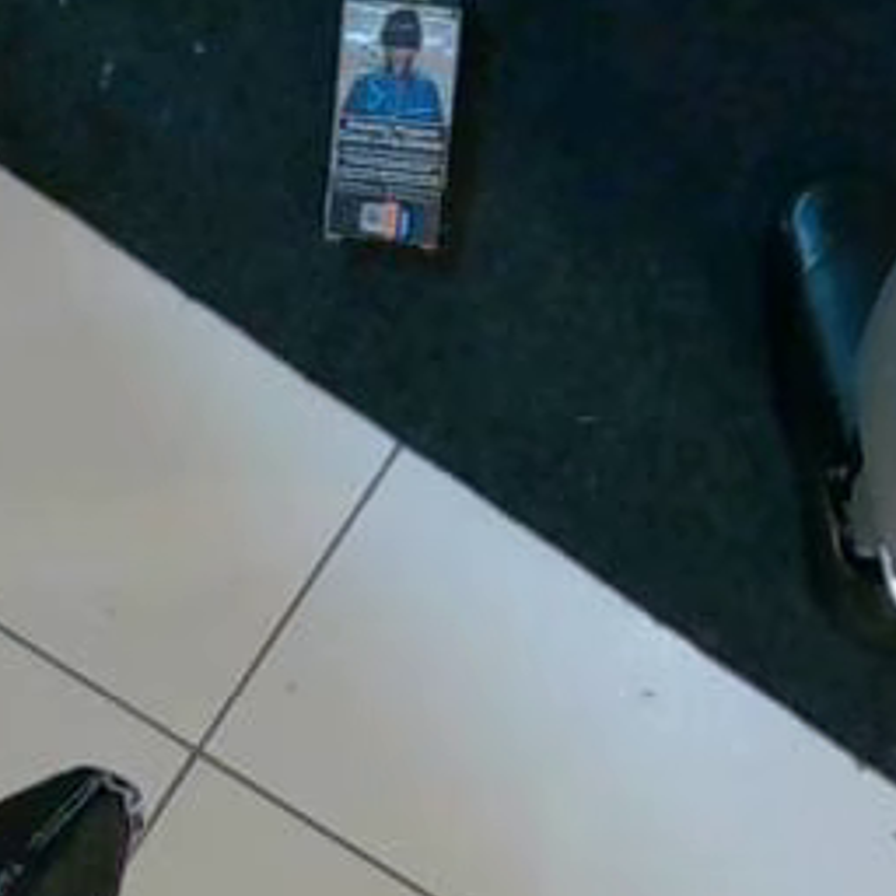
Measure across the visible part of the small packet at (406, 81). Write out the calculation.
Actual span ~ 4.7 cm
Edges: (336, 75), (451, 85)
Span in pixels = sqrt((451 - 336)**2 + (85 - 75)**2) = 115 px
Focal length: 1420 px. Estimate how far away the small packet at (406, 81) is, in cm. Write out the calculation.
Depth = focal length * actual span / span in pixels = 1420 * 4.7 / 115 = 58.0 cm
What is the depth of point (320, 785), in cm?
69.7
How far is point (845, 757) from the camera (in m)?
0.668
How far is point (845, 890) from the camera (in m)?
0.692
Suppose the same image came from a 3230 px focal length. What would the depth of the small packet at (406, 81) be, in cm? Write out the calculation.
Depth = focal length * actual span / span in pixels = 3230 * 4.7 / 115 = 132.0 cm
